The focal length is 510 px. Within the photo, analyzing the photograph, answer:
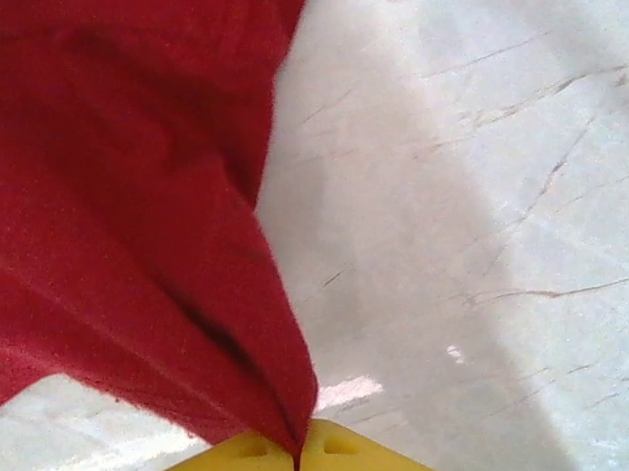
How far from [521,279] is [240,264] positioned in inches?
3.62

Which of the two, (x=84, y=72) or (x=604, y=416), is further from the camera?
(x=604, y=416)

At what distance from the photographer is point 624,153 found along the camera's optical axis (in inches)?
6.69

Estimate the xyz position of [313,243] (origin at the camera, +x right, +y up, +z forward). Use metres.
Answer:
(0.000, -0.003, 0.166)

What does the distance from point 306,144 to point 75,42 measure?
7.8cm

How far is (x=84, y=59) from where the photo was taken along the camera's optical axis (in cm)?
15.7

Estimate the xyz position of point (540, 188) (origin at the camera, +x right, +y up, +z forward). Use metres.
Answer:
(0.073, 0.015, 0.169)

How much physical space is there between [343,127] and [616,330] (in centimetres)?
11.4

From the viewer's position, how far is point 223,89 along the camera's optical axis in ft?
0.529

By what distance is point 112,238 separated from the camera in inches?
6.04

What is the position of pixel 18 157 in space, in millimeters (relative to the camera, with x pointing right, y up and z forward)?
(-89, 24, 150)

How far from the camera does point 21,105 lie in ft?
0.510

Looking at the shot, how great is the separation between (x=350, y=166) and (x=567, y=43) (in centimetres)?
7.7

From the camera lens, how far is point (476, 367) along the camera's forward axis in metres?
0.173

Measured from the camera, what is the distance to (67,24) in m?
0.155

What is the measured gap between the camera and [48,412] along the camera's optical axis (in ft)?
0.535

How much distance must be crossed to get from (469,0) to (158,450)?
177 mm

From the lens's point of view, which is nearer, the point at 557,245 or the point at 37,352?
the point at 37,352

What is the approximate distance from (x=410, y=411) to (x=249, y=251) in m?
0.077

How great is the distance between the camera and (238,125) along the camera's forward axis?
0.535 feet
